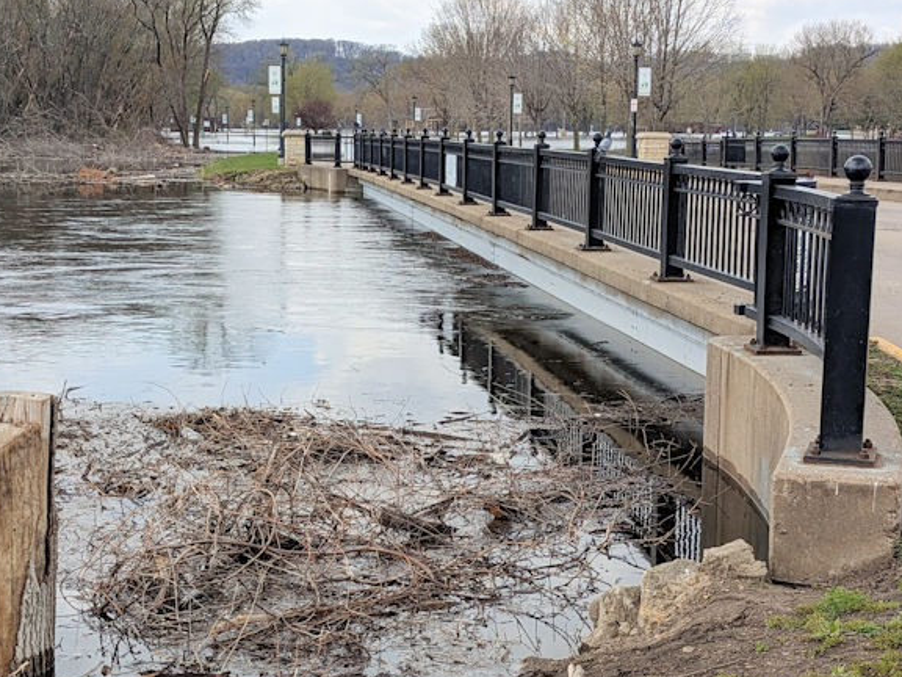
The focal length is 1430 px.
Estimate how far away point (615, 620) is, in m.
5.594
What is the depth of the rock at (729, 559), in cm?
583.2
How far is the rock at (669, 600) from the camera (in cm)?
560.9
